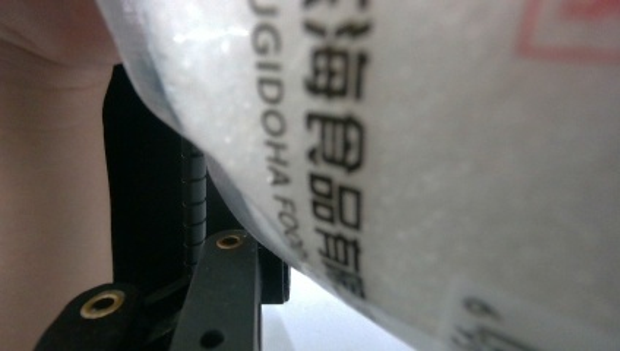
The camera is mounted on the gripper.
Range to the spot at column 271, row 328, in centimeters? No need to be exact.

~29 centimeters

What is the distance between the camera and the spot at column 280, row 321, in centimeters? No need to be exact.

~29 centimeters

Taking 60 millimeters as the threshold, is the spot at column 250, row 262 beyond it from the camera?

yes

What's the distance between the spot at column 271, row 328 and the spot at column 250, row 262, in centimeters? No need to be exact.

~24 centimeters

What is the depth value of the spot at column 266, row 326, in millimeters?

~288 millimeters

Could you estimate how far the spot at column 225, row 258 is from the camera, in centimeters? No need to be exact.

~8 centimeters

